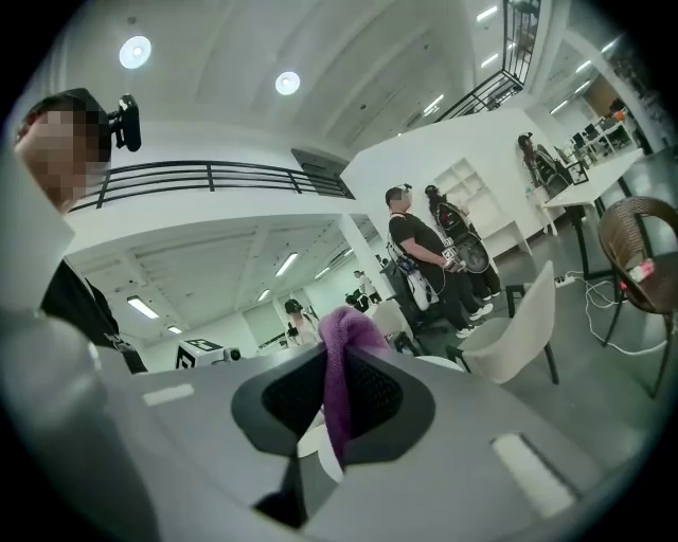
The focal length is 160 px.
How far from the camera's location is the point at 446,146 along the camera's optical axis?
7.308ft

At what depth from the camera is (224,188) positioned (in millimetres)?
1947

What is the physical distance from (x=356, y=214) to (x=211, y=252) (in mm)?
3033

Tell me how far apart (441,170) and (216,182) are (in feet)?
12.565

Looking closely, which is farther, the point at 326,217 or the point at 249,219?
the point at 326,217

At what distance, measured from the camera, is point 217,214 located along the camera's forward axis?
61.15 inches

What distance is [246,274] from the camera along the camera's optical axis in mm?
3594

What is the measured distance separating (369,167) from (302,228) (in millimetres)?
2188

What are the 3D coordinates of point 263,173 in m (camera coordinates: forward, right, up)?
(2.433, -1.316, 1.641)

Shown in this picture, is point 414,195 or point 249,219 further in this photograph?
point 414,195

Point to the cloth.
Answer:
(338, 364)

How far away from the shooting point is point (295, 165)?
11.482 feet

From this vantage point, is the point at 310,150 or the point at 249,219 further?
the point at 310,150

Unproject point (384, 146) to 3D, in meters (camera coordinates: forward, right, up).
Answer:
(3.079, 1.051, 2.736)

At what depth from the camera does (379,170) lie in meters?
3.319

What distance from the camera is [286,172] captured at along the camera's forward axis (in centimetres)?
293.6

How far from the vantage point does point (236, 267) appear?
3289 millimetres

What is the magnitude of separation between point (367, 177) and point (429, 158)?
4.987ft
